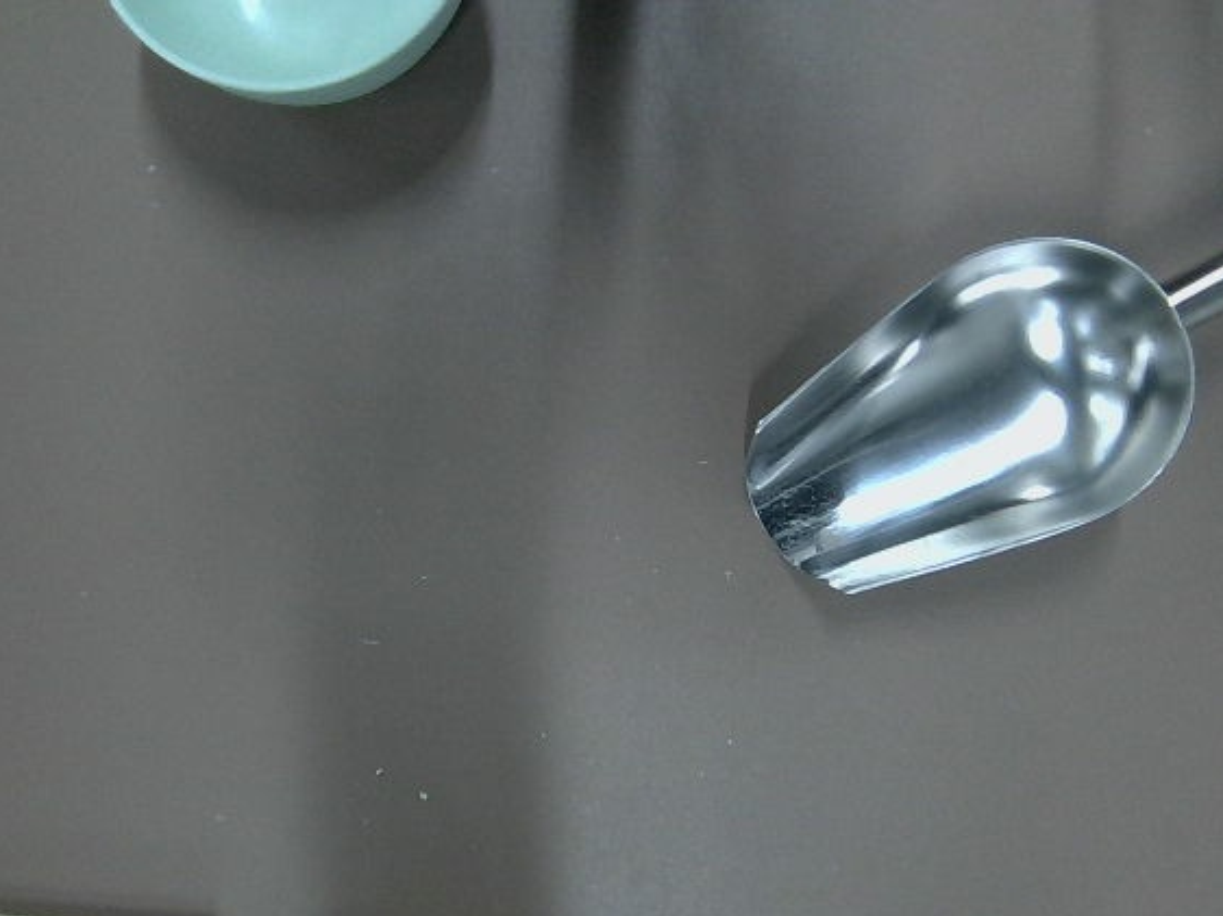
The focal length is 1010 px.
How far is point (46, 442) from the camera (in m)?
0.388
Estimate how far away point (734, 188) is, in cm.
37.5
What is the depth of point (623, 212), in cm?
37.7
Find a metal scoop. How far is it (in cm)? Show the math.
Position in the image: (1013, 403)
Edges: (981, 253), (1067, 526)
Apparent size = √((1067 - 981)² + (526 - 253)²) = 286 px
Actual size ≈ 9.8 cm
Depth = focal length · actual size / apparent size = 1010 · 9.8 / 286 = 34.6 cm
